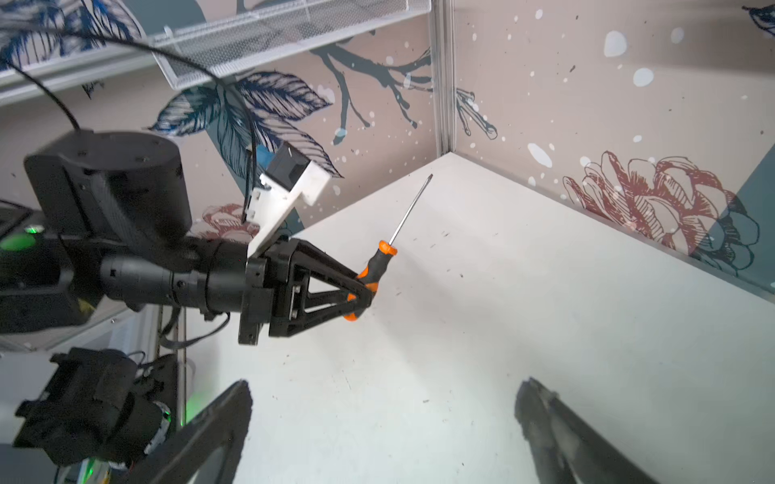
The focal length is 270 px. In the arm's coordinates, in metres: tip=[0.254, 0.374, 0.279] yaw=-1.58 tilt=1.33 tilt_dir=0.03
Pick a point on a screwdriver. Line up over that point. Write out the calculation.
Screwdriver: pixel (375, 269)
Going straight down, the gripper lands: below the image
Offset right in the image ≈ -0.020 m
Offset up in the image ≈ 0.138 m
Image right, in the arm's axes = (cos(yaw), sin(yaw)) = (cos(-1.58), sin(-1.58)) = (-0.009, -1.000)
Image up, in the arm's axes = (-sin(yaw), cos(yaw)) = (1.000, -0.009)
Move = offset right × image right + offset up × image up = -0.020 × (-0.009, -1.000) + 0.138 × (1.000, -0.009) = (0.138, 0.019) m
New position = tip + move = (0.254, 0.374) + (0.138, 0.019) = (0.392, 0.393) m
Length of the move = √(0.138² + 0.019²) = 0.139 m
Lined up already (within 0.02 m)? 0.139 ≥ 0.02, so no
